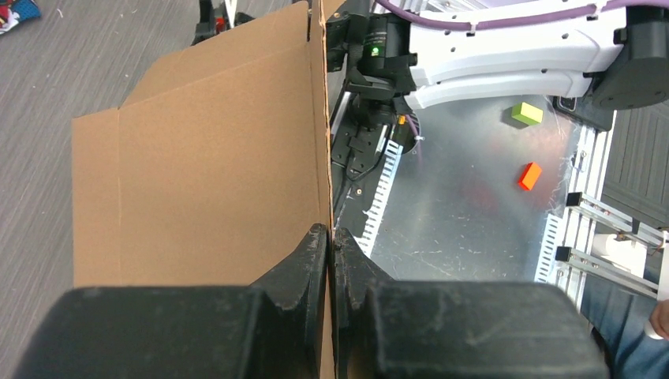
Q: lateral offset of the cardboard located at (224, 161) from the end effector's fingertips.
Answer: left 6.2cm
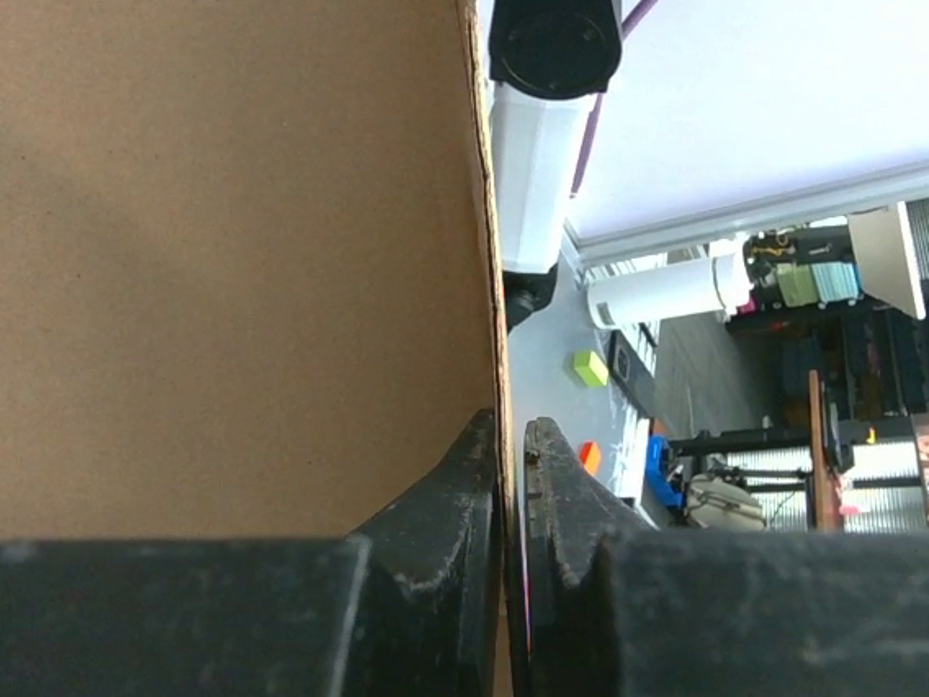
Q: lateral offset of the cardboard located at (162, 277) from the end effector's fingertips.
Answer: left 6.2cm
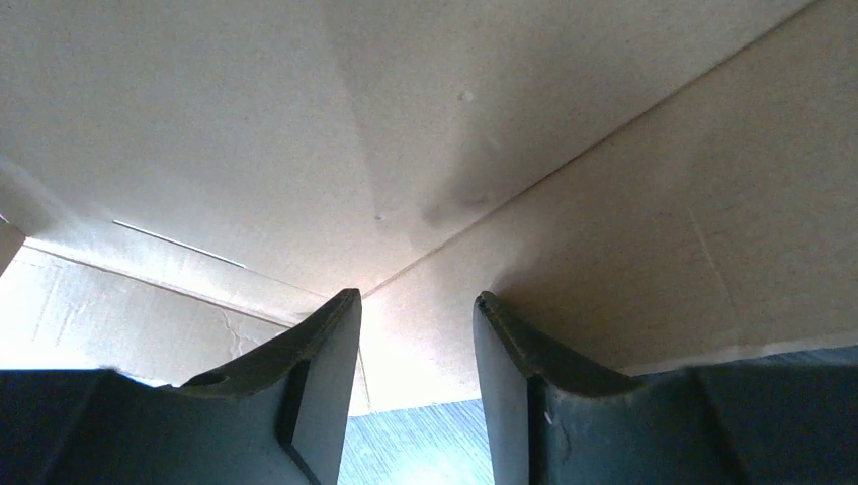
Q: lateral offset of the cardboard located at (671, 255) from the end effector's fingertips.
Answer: right 6.1cm
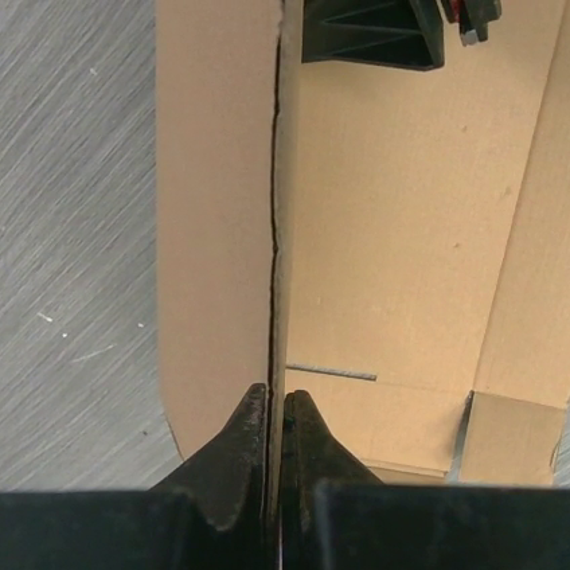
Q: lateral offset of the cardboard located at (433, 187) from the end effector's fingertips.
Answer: right 8.6cm
